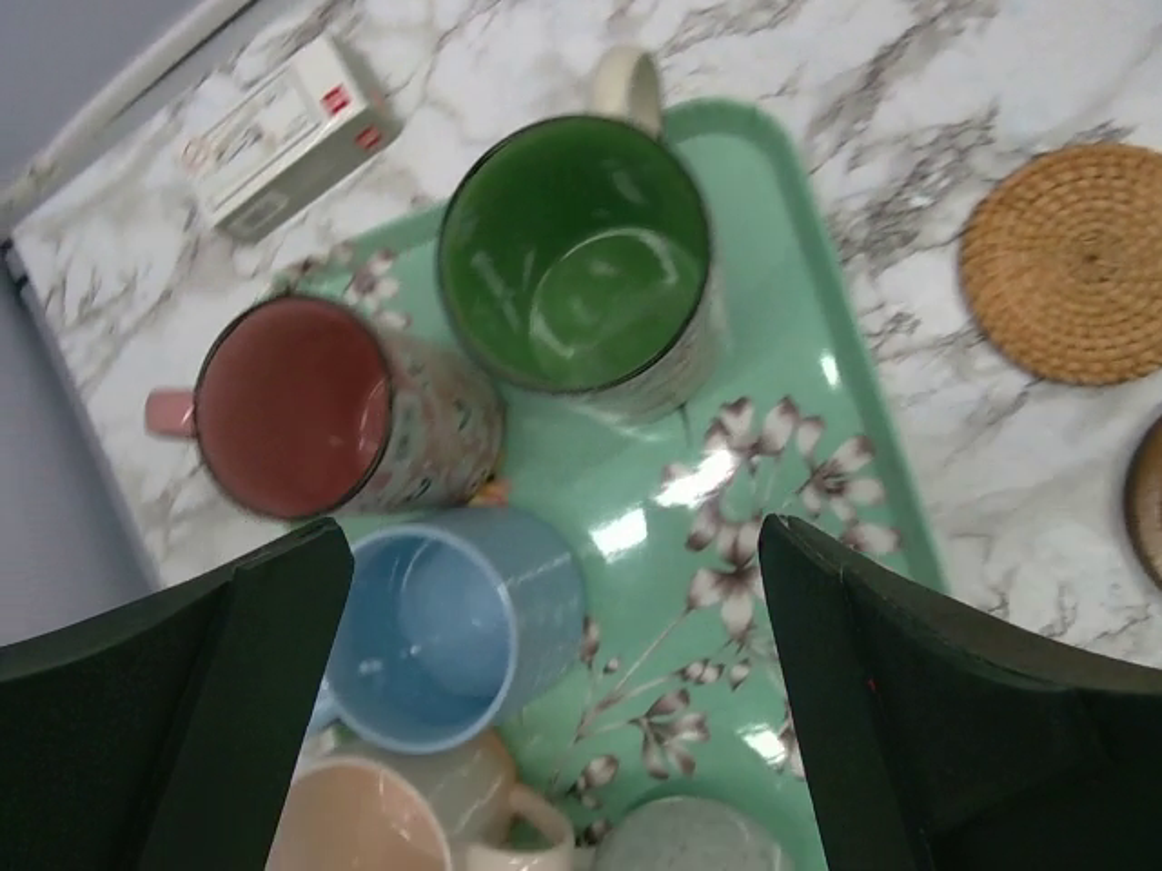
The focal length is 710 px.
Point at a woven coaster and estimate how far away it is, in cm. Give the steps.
Location: (1063, 244)
Opposite edges: (1061, 151), (1061, 380)
Apparent size = 380 - 151 = 229 px
Physical size: about 10.3 cm
Depth = focal length * physical size / apparent size = 710 * 10.3 / 229 = 31.9 cm
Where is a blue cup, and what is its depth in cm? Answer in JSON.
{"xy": [465, 599], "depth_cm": 36.7}
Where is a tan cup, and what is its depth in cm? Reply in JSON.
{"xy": [365, 808], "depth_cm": 34.1}
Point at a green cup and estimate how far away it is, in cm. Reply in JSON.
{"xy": [574, 258], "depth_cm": 35.2}
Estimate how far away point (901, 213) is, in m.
0.334
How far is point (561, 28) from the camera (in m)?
0.380
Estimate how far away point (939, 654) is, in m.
0.078
